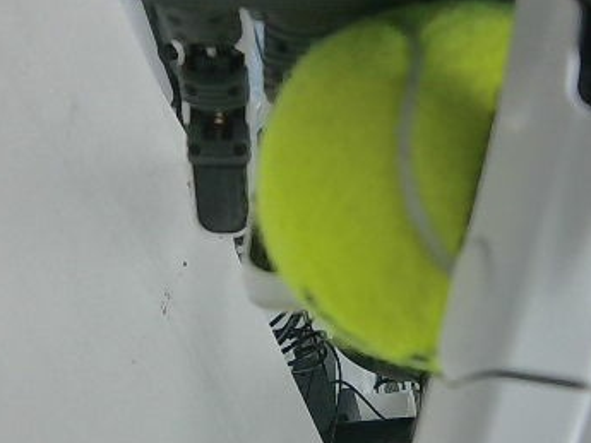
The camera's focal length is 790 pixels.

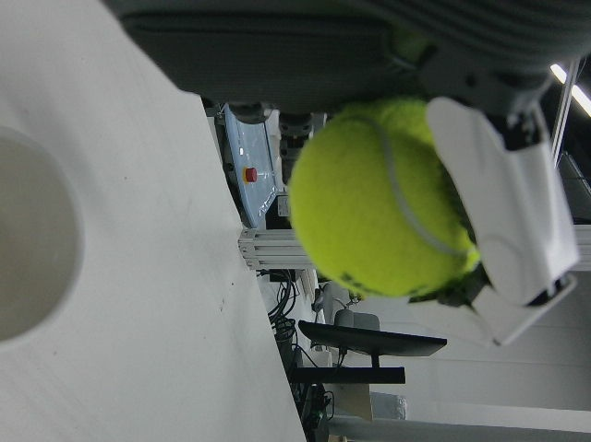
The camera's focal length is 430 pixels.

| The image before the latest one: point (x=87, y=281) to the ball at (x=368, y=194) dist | 43.9 centimetres. |
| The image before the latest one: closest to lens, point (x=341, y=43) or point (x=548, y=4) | Point (x=548, y=4). |
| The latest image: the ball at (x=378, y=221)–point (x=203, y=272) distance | 47.3 centimetres. |
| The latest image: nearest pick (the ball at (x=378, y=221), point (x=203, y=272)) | The ball at (x=378, y=221). |
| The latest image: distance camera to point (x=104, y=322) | 37.3 centimetres. |
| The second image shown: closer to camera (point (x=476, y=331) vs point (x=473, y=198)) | Point (x=473, y=198). |
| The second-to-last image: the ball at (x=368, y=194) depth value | 10.2 centimetres. |
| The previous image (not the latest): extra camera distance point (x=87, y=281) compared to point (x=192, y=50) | 34.8 centimetres. |
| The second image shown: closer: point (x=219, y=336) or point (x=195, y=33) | Point (x=195, y=33). |
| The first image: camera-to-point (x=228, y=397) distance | 70.5 centimetres. |
